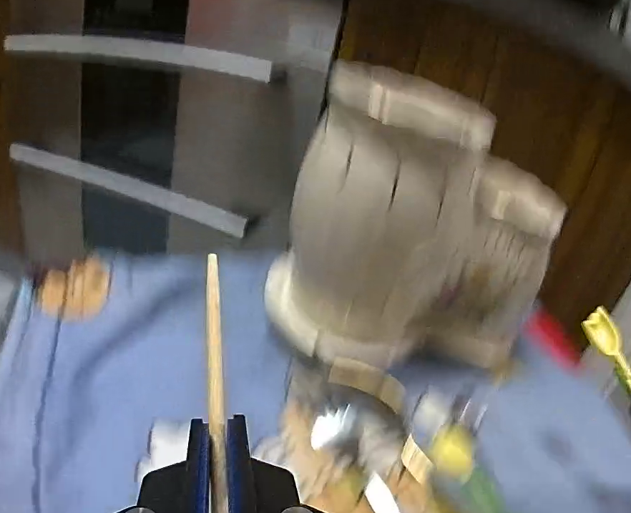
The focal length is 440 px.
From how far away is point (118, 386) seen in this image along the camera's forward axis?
7.65 inches

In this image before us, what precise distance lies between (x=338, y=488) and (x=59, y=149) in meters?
0.730

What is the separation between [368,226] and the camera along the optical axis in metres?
0.199

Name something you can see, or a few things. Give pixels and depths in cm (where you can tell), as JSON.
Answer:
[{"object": "cream double-cup utensil holder", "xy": [391, 225], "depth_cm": 19.7}, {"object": "thin wooden stick", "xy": [215, 324]}, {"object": "blue cloth", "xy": [91, 396], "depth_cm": 18.4}]

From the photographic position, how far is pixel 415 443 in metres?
0.226

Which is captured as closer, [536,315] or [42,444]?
[42,444]

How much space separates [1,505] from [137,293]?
148 millimetres

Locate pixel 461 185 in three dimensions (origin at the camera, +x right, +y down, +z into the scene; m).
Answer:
(0.069, -0.034, 0.199)

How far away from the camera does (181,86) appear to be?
0.554 meters

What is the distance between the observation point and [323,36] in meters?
0.472

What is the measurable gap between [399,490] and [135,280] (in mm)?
199

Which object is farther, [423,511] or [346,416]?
[346,416]

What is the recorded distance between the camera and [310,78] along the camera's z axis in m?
0.501

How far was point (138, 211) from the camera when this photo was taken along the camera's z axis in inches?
26.59

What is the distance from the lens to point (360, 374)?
0.777 ft

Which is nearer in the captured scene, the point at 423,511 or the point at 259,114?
the point at 423,511

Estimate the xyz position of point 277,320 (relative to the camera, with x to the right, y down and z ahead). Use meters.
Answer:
(-0.021, 0.036, 0.247)

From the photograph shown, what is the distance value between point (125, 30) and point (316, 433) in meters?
0.590
